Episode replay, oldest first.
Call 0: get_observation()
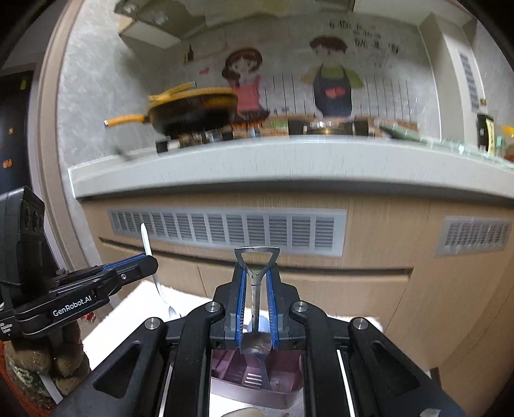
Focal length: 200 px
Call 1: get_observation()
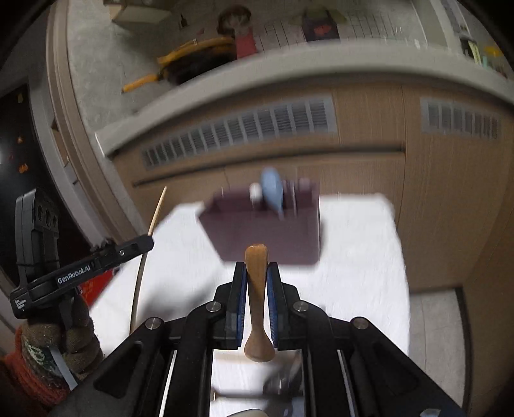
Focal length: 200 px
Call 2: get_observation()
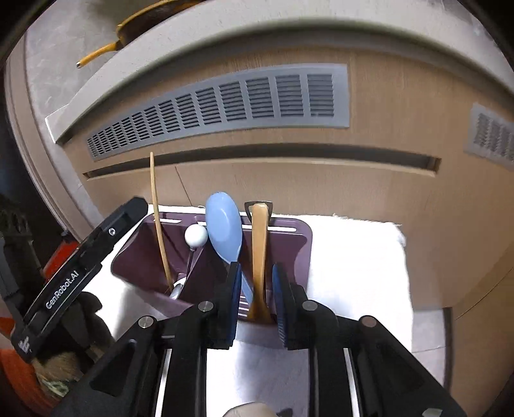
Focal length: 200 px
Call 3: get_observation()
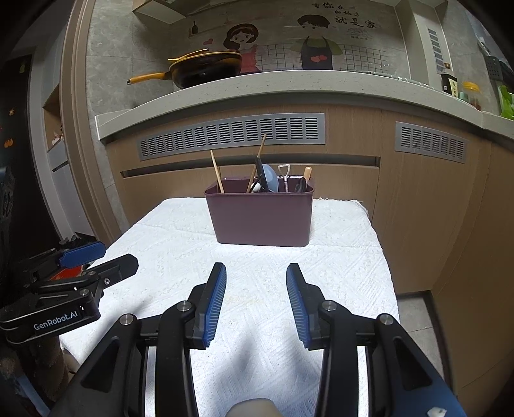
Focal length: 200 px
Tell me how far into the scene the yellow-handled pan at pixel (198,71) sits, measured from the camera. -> 561 millimetres.
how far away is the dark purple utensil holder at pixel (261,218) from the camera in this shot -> 335 millimetres.
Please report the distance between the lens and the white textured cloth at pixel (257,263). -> 325 millimetres.
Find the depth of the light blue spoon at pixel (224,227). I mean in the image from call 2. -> 165 millimetres.
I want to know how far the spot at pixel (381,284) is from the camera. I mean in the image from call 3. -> 239 millimetres.
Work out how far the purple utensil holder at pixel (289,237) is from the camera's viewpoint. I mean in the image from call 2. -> 159 millimetres.
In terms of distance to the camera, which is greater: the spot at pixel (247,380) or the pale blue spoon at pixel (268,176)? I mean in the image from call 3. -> The pale blue spoon at pixel (268,176).
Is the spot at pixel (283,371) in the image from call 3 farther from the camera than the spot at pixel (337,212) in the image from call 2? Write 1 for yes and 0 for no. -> 0
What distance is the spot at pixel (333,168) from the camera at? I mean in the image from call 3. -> 472 millimetres.
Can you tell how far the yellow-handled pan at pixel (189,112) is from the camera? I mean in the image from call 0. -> 474 millimetres.
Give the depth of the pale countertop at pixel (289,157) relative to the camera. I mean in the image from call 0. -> 252 millimetres.
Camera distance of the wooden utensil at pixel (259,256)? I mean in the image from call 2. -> 151 millimetres.
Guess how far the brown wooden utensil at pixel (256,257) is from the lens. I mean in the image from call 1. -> 110 millimetres.
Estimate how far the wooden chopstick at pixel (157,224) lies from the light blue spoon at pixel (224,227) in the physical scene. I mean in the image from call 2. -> 87 millimetres.
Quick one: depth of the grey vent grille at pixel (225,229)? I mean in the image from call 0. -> 354 millimetres.
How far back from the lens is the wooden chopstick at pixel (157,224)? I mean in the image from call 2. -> 197 millimetres.
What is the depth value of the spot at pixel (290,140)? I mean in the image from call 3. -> 464 millimetres.
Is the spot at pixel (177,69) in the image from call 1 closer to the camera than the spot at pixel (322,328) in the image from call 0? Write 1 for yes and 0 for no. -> 0
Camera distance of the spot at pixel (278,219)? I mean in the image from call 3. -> 329 millimetres.
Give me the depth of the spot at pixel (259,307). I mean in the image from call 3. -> 246 millimetres.
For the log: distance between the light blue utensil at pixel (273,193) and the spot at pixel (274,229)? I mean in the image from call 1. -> 67 millimetres.
